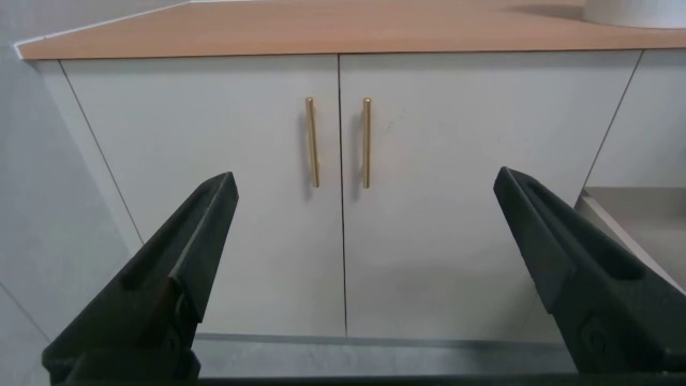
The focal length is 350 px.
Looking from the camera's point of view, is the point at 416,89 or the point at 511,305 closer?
the point at 416,89

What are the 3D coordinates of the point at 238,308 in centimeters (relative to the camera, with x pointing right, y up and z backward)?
(-23.2, -24.5, -77.3)

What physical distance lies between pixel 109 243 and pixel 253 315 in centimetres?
33.0

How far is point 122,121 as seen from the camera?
0.52 m

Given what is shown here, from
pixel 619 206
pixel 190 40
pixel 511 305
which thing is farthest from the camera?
pixel 511 305

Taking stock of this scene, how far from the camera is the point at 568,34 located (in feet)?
1.44

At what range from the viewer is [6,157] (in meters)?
0.46

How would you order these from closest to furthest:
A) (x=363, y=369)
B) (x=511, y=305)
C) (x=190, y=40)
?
(x=190, y=40)
(x=511, y=305)
(x=363, y=369)

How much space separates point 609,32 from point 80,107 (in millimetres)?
743

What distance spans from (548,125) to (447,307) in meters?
0.43

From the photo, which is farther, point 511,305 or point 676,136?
point 511,305

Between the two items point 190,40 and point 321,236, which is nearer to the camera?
point 190,40

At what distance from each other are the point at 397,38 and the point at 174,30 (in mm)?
348

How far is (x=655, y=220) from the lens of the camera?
0.60 m

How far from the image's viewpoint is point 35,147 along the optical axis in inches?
19.30

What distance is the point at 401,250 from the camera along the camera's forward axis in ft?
2.16

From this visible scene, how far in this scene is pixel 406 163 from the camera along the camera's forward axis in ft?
1.80

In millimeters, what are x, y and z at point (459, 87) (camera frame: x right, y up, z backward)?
(160, 151, -474)

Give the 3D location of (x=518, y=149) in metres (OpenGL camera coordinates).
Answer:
(0.267, 0.074, -0.526)

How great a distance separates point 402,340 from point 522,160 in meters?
0.57

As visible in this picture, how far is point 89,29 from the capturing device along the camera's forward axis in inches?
22.17

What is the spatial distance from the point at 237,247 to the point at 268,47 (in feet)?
1.23

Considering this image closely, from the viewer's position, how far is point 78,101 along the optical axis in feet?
1.67
